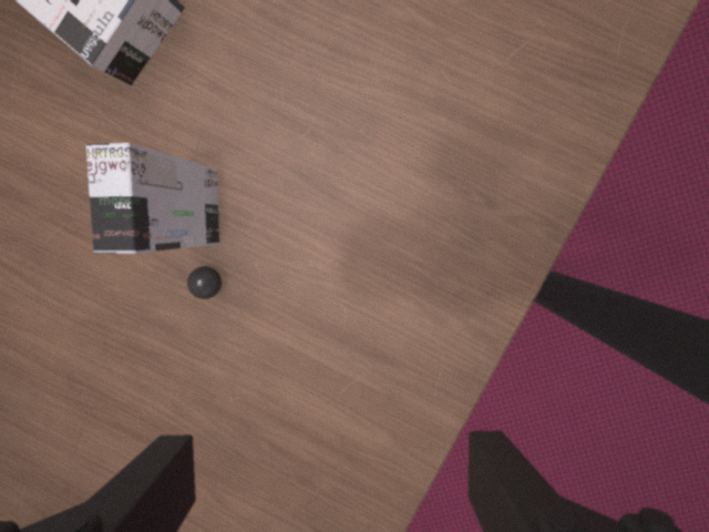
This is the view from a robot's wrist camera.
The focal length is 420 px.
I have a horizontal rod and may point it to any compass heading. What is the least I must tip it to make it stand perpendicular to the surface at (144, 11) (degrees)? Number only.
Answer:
0
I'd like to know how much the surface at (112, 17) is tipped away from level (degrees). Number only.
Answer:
0
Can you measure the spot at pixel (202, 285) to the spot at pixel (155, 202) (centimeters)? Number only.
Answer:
8
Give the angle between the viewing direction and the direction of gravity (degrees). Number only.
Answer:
9
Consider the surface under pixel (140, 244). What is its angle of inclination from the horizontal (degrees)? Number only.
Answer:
89
